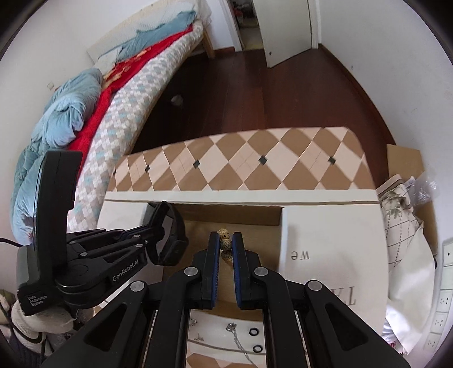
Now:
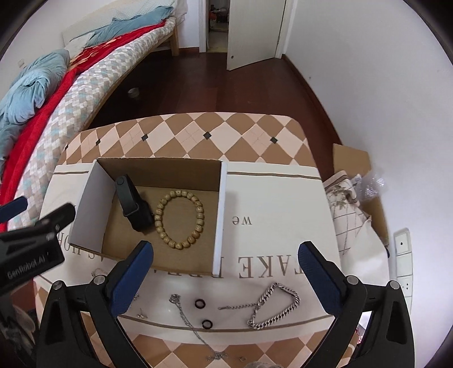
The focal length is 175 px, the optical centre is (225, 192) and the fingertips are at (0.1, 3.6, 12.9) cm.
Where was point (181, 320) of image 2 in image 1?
[234, 344]
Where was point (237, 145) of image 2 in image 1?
[295, 169]
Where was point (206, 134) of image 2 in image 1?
[261, 158]
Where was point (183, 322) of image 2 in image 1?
[236, 346]
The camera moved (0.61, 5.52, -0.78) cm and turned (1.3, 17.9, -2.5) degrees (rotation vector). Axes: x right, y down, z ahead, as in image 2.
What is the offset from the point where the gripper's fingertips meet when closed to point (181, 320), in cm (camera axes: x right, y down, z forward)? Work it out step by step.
Match in image 1: (234, 344)
Lens distortion: too large to triangulate
Depth by eye ≈ 17.3 cm
Right of the camera ≈ -5.6 cm
Down from the camera ≈ 16.2 cm
From the fingertips = (right, down, depth) - fingertips = (-5.6, 16.2, 17.3) - (0.1, 3.6, 12.9) = (-5.7, 12.6, 4.4) cm
Between the fingers? no
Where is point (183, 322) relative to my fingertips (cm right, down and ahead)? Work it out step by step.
Match in image 1: (236, 346)
Lens distortion: too large to triangulate
Depth by eye ≈ 17.2 cm
Right of the camera ≈ -5.3 cm
Down from the camera ≈ 16.5 cm
From the fingertips = (right, down, depth) - fingertips = (-5.3, 16.5, 17.2) - (0.1, 3.6, 12.9) = (-5.4, 12.9, 4.3) cm
Between the fingers? no
